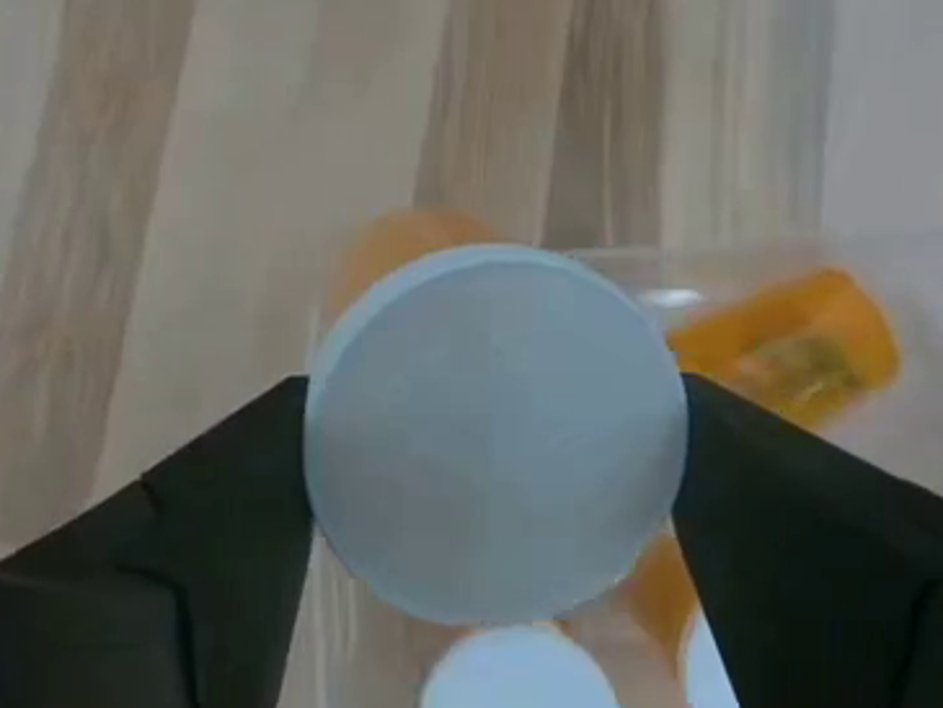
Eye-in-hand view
### Find the distance between the white cap at pixel x=497, y=425 and the camera. Measure in meters. Answer in JSON.
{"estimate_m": 0.095}

